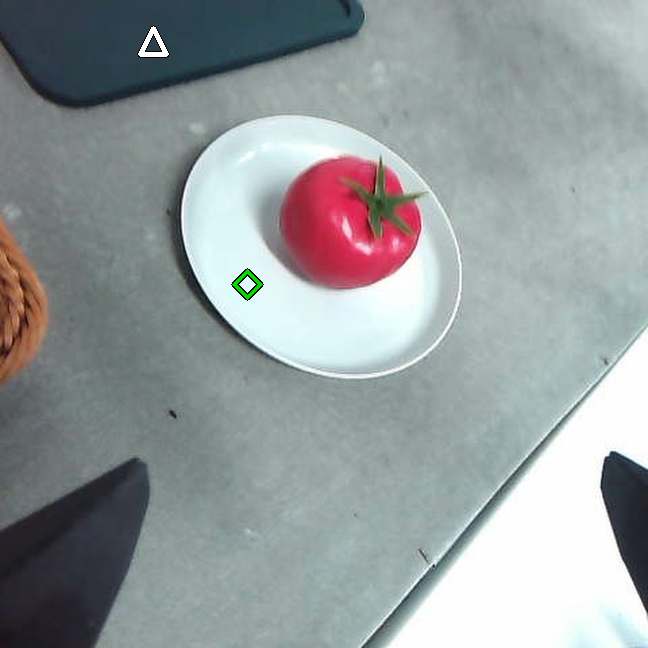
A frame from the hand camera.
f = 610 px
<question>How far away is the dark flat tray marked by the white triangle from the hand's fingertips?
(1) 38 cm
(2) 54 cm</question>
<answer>1</answer>
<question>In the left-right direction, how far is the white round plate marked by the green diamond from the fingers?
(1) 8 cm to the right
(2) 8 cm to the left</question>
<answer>2</answer>
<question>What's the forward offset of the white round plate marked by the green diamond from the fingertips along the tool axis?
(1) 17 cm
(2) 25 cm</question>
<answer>2</answer>
